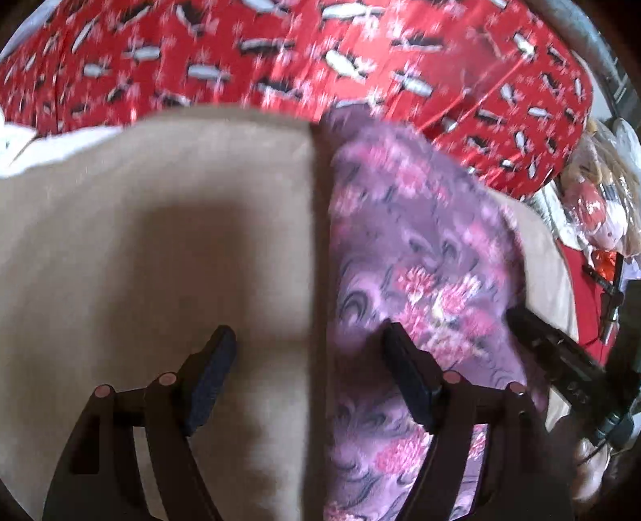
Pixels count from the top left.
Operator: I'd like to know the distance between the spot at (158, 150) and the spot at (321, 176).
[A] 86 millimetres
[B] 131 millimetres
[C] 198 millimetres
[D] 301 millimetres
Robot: B
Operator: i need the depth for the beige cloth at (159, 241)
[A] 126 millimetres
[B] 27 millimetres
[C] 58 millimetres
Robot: A
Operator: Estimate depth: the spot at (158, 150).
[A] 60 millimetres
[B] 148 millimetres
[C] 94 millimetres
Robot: B
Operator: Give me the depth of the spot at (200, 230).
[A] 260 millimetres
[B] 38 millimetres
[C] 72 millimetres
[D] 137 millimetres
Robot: D
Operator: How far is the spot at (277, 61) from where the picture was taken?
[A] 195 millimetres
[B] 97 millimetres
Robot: A
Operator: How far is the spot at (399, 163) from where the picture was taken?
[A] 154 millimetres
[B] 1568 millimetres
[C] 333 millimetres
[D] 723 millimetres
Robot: A
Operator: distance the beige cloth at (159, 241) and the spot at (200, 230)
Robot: 27 millimetres.
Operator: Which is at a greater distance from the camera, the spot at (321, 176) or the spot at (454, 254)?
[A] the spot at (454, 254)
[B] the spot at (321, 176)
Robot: B
